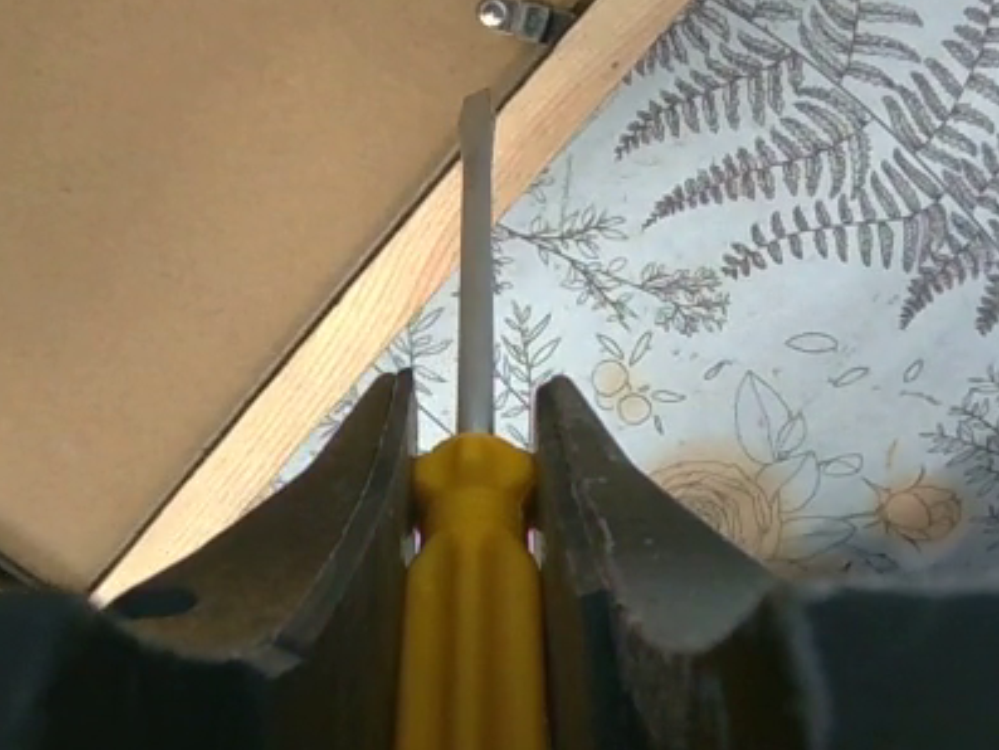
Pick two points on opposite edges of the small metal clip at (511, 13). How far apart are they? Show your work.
Actual span ~ 1.9 cm
Endpoints: (479, 3), (565, 32)
Span in pixels = sqrt((565 - 479)**2 + (32 - 3)**2) = 91 px
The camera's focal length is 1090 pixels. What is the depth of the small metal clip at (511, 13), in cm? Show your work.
Distance = focal length * actual span / span in pixels = 1090 * 1.9 / 91 = 22.8 cm
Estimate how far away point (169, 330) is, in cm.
26.0
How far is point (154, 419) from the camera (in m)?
0.267
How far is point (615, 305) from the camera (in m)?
0.264
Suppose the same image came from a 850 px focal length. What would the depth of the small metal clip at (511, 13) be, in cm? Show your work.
Distance = focal length * actual span / span in pixels = 850 * 1.9 / 91 = 17.7 cm
